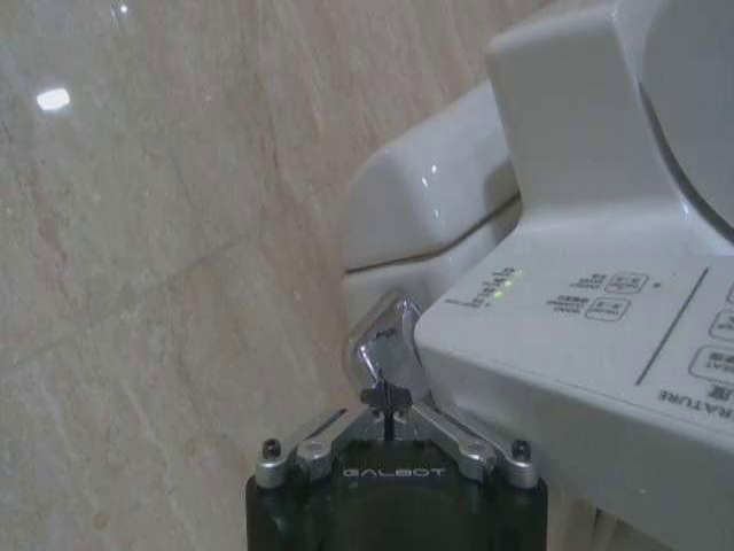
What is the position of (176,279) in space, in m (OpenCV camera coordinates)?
(-0.225, -0.004, 0.427)

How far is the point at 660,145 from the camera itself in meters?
0.168

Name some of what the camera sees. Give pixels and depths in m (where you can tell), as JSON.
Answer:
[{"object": "tank", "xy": [424, 208], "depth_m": 0.281}, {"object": "small chrome lever", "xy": [384, 342]}]

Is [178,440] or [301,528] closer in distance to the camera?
[301,528]

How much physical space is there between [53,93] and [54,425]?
0.258 metres

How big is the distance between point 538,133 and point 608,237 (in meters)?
0.057

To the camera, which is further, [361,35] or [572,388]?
[361,35]

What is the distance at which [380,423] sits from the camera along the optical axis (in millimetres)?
157

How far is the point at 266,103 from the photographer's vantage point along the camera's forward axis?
0.481 m

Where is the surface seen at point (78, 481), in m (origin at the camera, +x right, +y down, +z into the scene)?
(-0.312, 0.157, 0.394)

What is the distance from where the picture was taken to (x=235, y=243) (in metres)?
0.455

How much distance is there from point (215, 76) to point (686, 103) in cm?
46.1

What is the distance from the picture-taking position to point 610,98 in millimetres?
174

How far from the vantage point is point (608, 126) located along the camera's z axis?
0.179 metres

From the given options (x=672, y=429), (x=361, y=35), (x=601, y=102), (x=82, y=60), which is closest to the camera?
(x=672, y=429)

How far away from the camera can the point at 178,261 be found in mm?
428

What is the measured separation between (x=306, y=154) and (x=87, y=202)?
0.248m

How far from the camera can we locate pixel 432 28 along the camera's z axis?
0.533m
